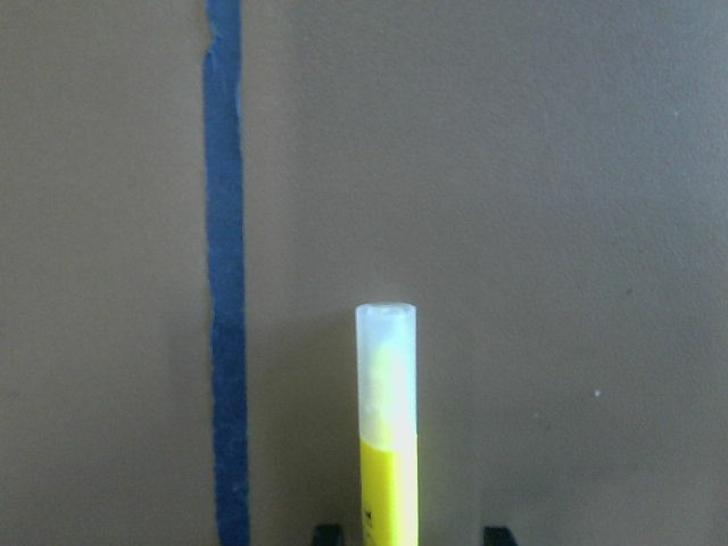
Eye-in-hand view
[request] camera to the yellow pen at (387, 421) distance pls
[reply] Approximately 13.8 cm
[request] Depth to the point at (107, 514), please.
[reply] Approximately 15.7 cm
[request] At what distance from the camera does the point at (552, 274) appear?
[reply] Approximately 14.3 cm
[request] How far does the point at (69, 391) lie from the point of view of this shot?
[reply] Approximately 15.1 cm
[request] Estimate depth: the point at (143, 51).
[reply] Approximately 13.5 cm
